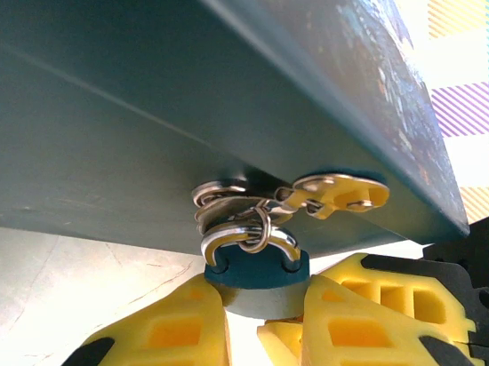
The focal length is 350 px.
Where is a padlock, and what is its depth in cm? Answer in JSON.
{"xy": [262, 284], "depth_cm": 8.2}
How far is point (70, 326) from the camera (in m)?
0.11
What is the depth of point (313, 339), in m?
0.06
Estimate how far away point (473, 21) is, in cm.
57.9
